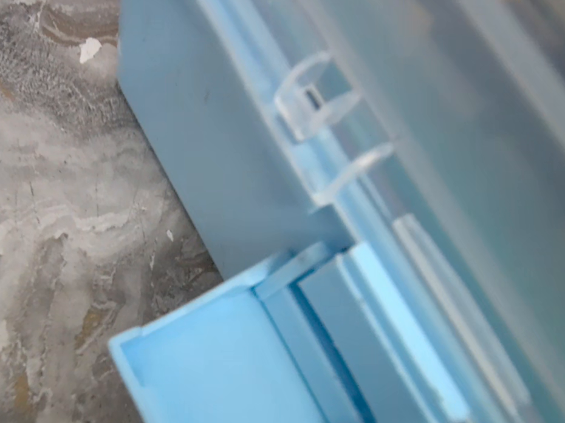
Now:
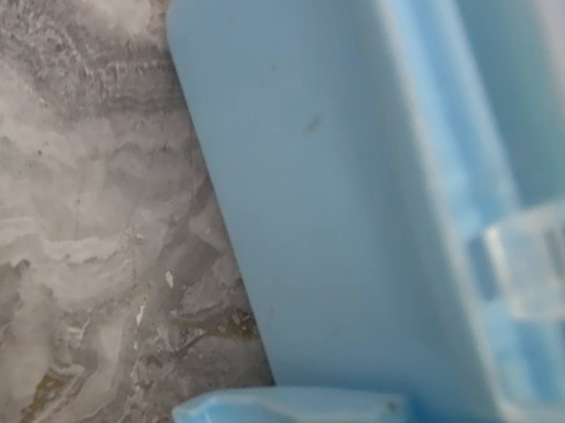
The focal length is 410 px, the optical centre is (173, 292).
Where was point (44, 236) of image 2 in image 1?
[75, 216]
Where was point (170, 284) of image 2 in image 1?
[171, 239]
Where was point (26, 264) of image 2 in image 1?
[65, 236]
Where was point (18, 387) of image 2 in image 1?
[70, 320]
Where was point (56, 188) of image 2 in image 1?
[79, 183]
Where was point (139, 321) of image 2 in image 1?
[152, 266]
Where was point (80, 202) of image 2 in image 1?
[97, 191]
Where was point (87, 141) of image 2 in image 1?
[97, 150]
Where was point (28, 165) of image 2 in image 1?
[59, 171]
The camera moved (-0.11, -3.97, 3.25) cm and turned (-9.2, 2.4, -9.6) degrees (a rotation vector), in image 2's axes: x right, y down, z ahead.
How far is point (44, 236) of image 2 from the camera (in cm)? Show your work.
Match in image 1: (75, 216)
Lens distortion: small
With the camera's turn undone = (75, 216) rotated by (9.2, -2.4, 9.6) degrees = (72, 126)
Parallax in y = 126 − 236 = -110 px
Pixels from centre = 126 − 292 = -166 px
Depth = (focal length × move down − pixels from centre × move ahead) / parallax = (410 × (-3.97) − (-166) × 3.25) / (-110) = (-1627.7 − (-539.5)) / (-110) = -1088.2 / (-110) = 9.9 cm
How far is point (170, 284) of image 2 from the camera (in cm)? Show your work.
Match in image 1: (171, 239)
Lens distortion: small
With the camera's turn undone = (171, 239) rotated by (9.2, -2.4, 9.6) degrees = (168, 169)
Parallax in y = 169 − 284 = -115 px
Pixels from centre = 169 − 292 = -123 px
Depth = (focal length × move down − pixels from centre × move ahead) / parallax = (410 × (-3.97) − (-123) × 3.25) / (-115) = (-1627.7 − (-399.75)) / (-115) = -1227.95 / (-115) = 10.7 cm
